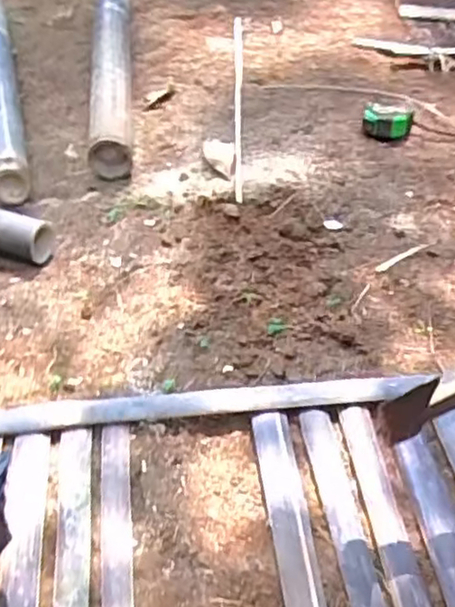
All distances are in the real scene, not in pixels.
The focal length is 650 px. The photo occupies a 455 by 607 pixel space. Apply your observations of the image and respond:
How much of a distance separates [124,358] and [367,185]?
47.9 centimetres

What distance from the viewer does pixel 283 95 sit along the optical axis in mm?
1240

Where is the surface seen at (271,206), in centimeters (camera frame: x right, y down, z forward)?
(6.2, -13.8, 97.5)

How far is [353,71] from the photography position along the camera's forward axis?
1.31 m

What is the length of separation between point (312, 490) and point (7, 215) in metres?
0.54

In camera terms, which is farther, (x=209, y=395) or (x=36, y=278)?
(x=36, y=278)

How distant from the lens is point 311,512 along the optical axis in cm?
59.9

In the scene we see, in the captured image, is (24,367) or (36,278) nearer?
(24,367)

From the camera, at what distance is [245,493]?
613 mm

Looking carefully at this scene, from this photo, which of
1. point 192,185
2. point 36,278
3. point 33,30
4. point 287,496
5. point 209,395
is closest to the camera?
point 287,496

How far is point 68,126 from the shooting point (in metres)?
1.15

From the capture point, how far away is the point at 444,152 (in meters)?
1.09

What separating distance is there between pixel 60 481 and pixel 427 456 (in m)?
0.36

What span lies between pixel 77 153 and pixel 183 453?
616 mm

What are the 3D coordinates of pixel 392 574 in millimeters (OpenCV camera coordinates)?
(142, 233, 551)

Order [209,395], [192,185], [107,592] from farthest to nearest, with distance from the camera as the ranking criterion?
[192,185] > [209,395] > [107,592]

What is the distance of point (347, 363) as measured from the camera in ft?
2.45

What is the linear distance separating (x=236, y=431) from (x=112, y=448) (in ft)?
0.43

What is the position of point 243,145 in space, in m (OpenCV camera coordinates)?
(0.024, -0.254, 1.105)

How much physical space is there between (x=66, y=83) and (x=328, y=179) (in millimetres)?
562

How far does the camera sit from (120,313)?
2.642 feet

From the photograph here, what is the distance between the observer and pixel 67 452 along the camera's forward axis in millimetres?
632

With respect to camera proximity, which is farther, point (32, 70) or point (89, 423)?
point (32, 70)
